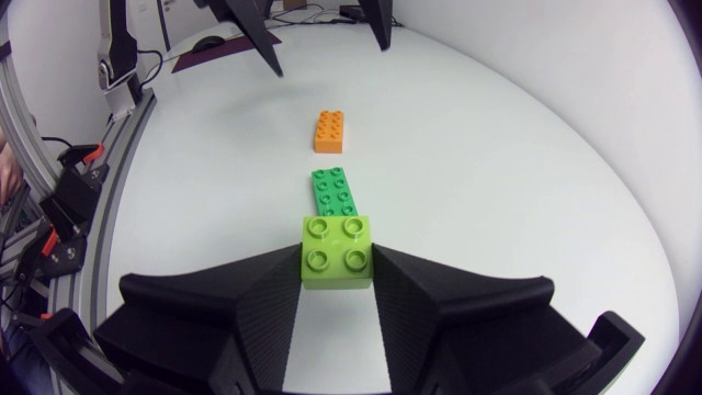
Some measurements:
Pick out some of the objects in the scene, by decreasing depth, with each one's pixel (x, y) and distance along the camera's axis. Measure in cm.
dark red mouse pad: [241, 44]; 67.4 cm
black computer mouse: [208, 42]; 66.6 cm
orange toy block: [329, 132]; 28.8 cm
green toy block: [332, 195]; 22.8 cm
green toy block: [337, 250]; 11.5 cm

